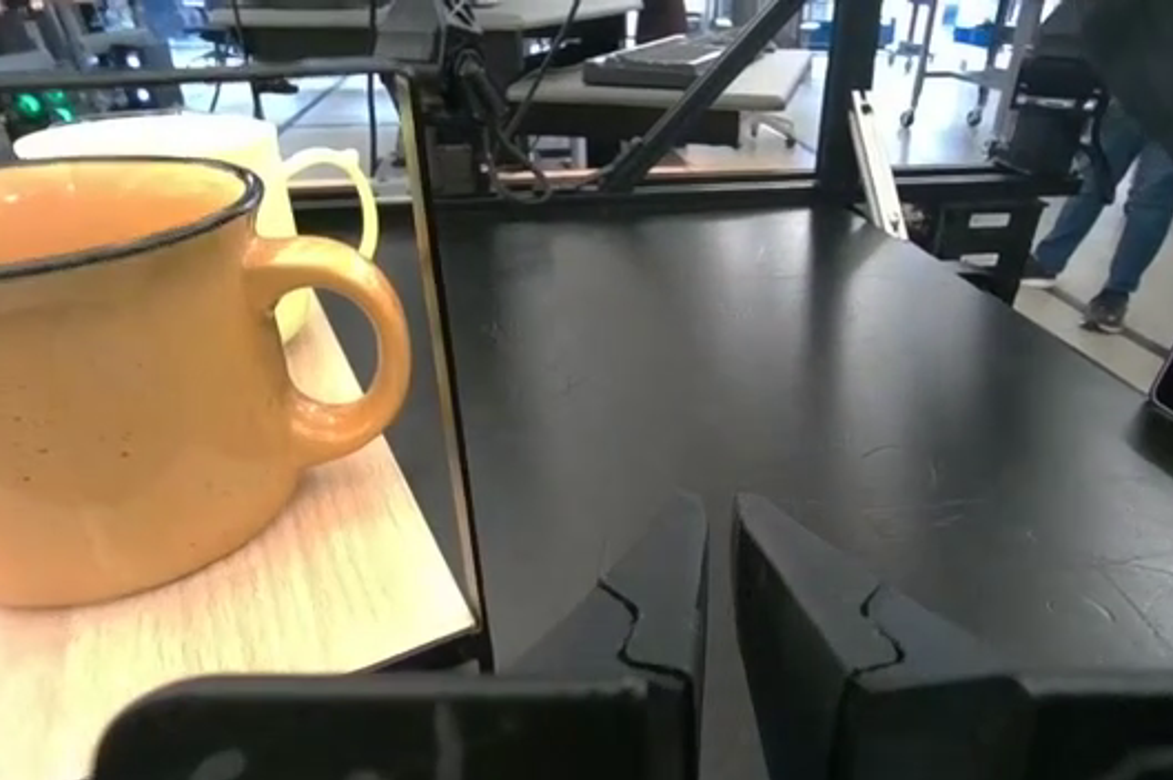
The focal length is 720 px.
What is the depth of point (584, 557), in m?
0.273
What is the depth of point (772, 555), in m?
0.082
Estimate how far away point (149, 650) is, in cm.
18.2
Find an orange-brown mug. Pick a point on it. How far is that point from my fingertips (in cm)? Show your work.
Where the fingertips would meet: pixel (719, 531), depth ≈ 11.0 cm
Orange-brown mug: pixel (131, 433), depth ≈ 17.6 cm
Forward = object depth - fingertip depth = 17.6 - 11.0 = 6.6 cm
Right of the fingertips ≈ -13.9 cm
Down from the fingertips ≈ -1.2 cm
Distance = √(forward² + right² + down²) = √(6.6² + (-13.9)² + (-1.2)²) = 15.4 cm
